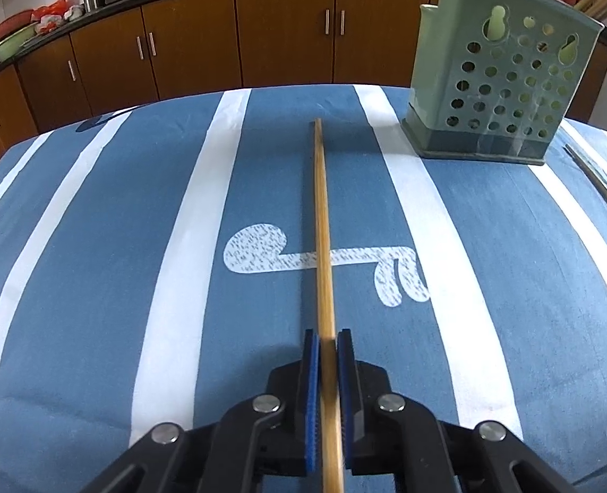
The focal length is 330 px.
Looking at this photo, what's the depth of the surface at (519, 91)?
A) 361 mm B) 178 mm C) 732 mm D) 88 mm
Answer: B) 178 mm
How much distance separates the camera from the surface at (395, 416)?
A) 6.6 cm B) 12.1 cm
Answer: A) 6.6 cm
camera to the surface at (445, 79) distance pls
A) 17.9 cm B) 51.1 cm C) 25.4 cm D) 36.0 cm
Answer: A) 17.9 cm
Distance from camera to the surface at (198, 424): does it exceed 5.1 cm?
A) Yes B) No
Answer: A) Yes
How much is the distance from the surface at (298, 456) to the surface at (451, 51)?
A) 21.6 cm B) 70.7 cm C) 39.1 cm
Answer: A) 21.6 cm
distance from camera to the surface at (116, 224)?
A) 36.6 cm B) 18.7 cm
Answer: B) 18.7 cm
